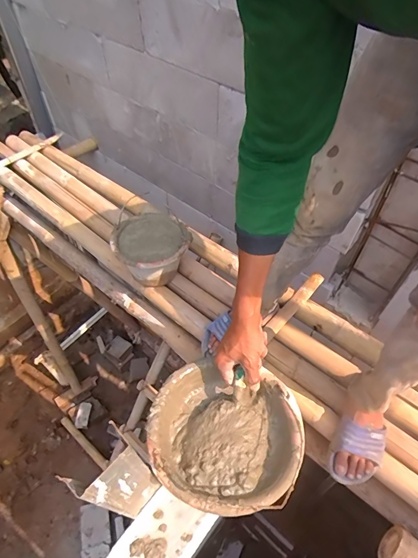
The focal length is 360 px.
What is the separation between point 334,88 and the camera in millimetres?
394

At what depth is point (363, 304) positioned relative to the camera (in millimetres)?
1451

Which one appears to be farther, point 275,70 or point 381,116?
point 381,116

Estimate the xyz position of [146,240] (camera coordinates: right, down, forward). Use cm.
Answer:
(-21.0, -12.6, 120.7)

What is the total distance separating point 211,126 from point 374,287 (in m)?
0.880

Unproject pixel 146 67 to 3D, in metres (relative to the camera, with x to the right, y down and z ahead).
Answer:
(-0.233, -0.779, 1.373)

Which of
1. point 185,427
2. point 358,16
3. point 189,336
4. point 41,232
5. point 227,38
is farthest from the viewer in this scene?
point 41,232

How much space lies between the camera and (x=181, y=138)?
4.886ft

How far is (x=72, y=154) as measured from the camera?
6.466 ft

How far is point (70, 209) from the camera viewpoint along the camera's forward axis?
149.2 cm

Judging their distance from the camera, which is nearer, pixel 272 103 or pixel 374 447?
pixel 272 103

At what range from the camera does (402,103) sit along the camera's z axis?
1.777 feet

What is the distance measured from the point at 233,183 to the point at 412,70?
3.119 ft

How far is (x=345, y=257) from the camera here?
133.9 cm

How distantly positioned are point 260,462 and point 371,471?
1.446ft

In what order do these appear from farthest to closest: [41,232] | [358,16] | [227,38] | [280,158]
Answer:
[41,232]
[227,38]
[280,158]
[358,16]

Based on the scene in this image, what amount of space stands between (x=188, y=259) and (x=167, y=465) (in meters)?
0.845

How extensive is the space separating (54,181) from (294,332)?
1.194 m

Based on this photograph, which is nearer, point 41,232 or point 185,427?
point 185,427

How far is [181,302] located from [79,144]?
49.84 inches

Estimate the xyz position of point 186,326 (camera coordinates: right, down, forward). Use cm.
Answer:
(-7.6, 15.5, 117.2)

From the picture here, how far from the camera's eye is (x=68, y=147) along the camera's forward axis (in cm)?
198.7

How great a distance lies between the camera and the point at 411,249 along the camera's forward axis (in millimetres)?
1241
